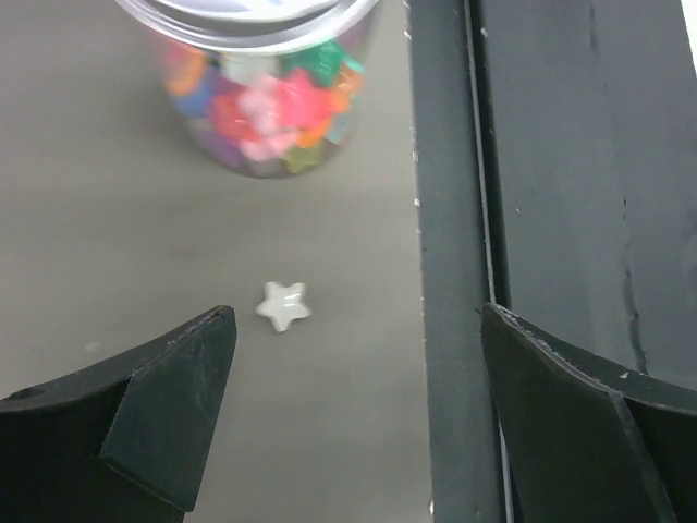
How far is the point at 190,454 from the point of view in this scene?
0.367 ft

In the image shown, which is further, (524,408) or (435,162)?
(435,162)

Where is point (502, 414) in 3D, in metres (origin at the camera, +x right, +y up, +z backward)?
(0.045, -0.046, -0.128)

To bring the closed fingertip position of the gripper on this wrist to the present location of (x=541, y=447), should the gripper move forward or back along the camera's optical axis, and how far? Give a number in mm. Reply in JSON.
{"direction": "back", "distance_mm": 49}

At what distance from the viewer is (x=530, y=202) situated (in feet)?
0.684

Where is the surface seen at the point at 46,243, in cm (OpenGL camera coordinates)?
(-13.4, 0.8, -18.4)

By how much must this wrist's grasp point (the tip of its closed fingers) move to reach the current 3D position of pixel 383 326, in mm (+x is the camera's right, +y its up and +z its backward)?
(12, -9, -40)

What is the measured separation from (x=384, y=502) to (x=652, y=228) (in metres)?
0.182

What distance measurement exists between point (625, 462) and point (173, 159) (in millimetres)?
198

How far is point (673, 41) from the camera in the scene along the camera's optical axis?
234mm

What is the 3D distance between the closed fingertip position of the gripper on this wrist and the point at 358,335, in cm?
4.1

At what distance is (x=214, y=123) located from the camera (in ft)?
0.538

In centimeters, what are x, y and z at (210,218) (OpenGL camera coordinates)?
(-6.5, 2.0, -19.3)

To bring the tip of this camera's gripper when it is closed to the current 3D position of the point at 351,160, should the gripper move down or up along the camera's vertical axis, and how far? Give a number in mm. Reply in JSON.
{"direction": "up", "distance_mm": 68}

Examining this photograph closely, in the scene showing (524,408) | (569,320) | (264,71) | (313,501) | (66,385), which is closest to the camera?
(66,385)

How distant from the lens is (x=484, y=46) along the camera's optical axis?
0.226 meters

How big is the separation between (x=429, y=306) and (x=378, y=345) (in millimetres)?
32

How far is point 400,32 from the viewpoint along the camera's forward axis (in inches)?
8.80

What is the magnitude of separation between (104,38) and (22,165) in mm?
73

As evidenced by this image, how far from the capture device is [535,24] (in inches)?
9.04

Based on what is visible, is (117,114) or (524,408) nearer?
(524,408)

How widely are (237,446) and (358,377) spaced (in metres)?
0.057

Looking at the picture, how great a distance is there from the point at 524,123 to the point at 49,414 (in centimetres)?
22.4

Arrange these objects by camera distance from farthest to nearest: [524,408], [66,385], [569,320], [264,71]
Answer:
[569,320], [264,71], [524,408], [66,385]

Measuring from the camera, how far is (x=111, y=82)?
202 millimetres

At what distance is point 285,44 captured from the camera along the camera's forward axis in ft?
0.386
